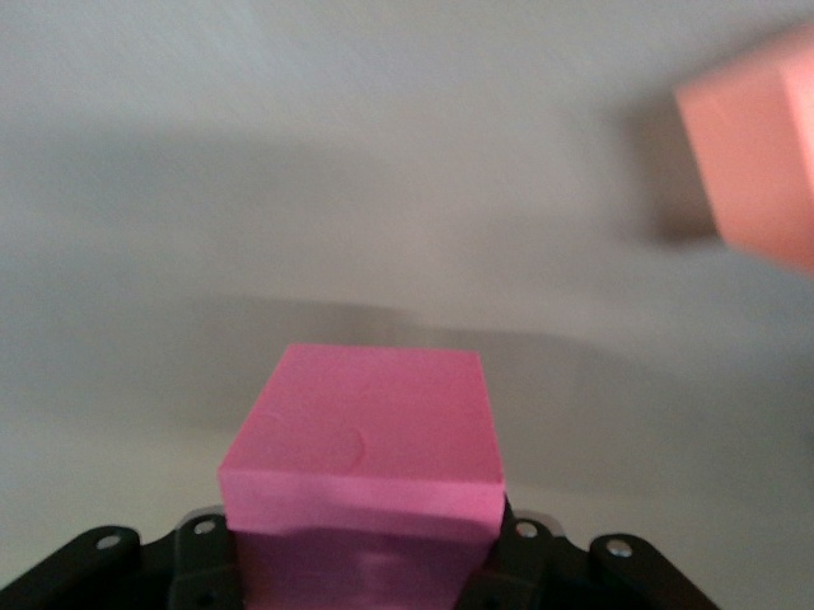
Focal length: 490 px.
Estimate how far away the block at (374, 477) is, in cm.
10.5
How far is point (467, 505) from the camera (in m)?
0.107
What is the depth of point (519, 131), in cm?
18.3
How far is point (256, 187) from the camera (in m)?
0.200
